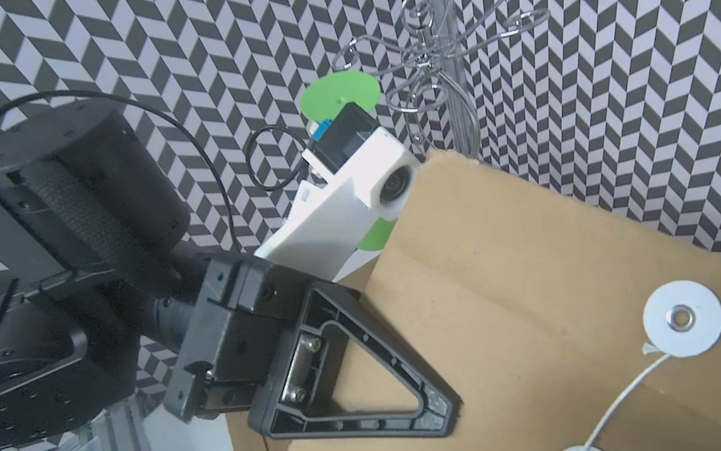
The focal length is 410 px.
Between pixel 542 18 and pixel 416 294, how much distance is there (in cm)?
54.1

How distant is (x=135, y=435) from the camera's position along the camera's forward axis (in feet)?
1.964

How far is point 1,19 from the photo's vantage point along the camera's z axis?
48.0 cm

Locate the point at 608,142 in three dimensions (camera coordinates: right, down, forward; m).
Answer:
(0.359, -0.111, 0.567)

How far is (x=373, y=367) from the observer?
0.175 m

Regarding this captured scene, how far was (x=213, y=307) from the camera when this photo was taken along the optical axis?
0.174 m

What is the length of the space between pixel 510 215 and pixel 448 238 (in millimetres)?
28

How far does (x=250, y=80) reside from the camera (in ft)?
2.059

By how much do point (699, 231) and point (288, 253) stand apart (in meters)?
0.569

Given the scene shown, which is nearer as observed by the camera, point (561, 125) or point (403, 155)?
point (403, 155)

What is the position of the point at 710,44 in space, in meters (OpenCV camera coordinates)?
(0.365, -0.176, 0.405)

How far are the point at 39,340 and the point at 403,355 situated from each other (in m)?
0.167

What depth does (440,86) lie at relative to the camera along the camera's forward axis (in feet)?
2.546

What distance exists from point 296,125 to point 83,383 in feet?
1.730

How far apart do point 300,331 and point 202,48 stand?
502mm

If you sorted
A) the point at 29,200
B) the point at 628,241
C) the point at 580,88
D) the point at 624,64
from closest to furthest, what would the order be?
the point at 628,241 < the point at 29,200 < the point at 624,64 < the point at 580,88

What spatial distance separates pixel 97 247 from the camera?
0.186m

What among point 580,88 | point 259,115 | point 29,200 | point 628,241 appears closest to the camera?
point 628,241

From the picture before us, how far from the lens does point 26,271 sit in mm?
195

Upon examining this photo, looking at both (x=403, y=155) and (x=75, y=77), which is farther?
(x=75, y=77)

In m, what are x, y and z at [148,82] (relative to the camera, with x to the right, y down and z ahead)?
(-0.254, -0.159, 0.564)

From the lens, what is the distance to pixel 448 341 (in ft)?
0.540

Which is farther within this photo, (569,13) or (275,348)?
(569,13)
